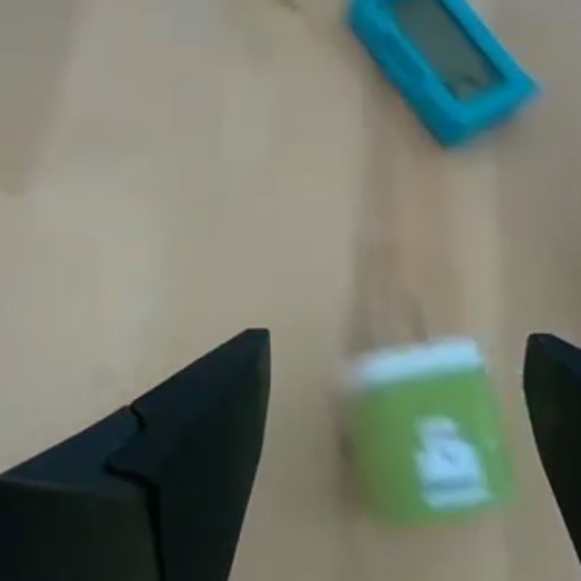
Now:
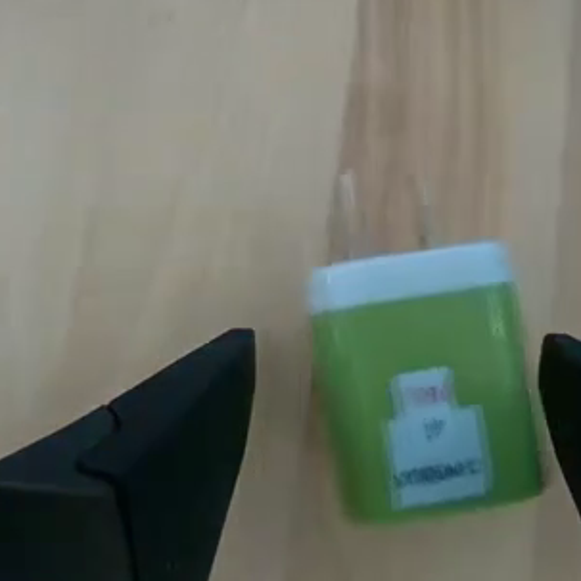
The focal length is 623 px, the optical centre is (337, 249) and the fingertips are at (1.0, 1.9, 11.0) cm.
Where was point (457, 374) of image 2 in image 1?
[460, 424]
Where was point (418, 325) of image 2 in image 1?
[430, 392]
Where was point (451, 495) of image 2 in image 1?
[466, 500]
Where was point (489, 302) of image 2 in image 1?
[472, 378]
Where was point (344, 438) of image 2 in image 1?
[385, 466]
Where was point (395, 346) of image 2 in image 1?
[416, 406]
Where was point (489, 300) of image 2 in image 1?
[472, 377]
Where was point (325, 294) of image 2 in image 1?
[358, 374]
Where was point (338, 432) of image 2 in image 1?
[380, 463]
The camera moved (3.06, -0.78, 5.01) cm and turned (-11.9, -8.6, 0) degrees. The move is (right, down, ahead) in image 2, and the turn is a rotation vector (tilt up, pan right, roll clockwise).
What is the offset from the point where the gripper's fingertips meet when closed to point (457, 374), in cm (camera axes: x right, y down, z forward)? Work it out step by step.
Match in image 1: (460, 424)
Lens distortion: small
Corrected for the turn = (460, 424) rotated by (11.9, 8.6, 0) degrees = (555, 294)
Disparity in x = 555 - 457 = 98 px
Pixels from centre = 555 - 337 = 218 px
Depth = (focal length * move right - pixels from centre * move ahead) / disparity = (623 * 3.06 - 218 * 5.01) / 98 = (1906.38 - 1092.18) / 98 = 814.2 / 98 = 8.3 cm
Right of the camera = (x - centre x) * depth / focal length = (457 - 337) * 8.3 / 623 = 1.6 cm
Down from the camera = (y - centre y) * depth / focal length = (374 - 249) * 8.3 / 623 = 1.7 cm
Offset = (right, down, depth) - fingertips = (1.6, 1.7, 8.3) - (1.0, 1.9, 11.0) = (0.6, -0.2, -2.7) cm
If I closed now, would that point be between the fingertips? maybe
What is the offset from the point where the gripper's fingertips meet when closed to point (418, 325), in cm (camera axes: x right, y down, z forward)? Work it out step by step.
Match in image 1: (430, 392)
Lens distortion: small
Corrected for the turn = (430, 392) rotated by (11.9, 8.6, 0) degrees = (525, 262)
Disparity in x = 525 - 418 = 107 px
Pixels from centre = 525 - 337 = 188 px
Depth = (focal length * move right - pixels from centre * move ahead) / disparity = (623 * 3.06 - 188 * 5.01) / 107 = (1906.38 - 941.88) / 107 = 964.5 / 107 = 9.0 cm
Right of the camera = (x - centre x) * depth / focal length = (418 - 337) * 9.0 / 623 = 1.2 cm
Down from the camera = (y - centre y) * depth / focal length = (325 - 249) * 9.0 / 623 = 1.1 cm
Offset = (right, down, depth) - fingertips = (1.2, 1.1, 9.0) - (1.0, 1.9, 11.0) = (0.2, -0.8, -2.0) cm
If I closed now, would that point be between the fingertips? maybe
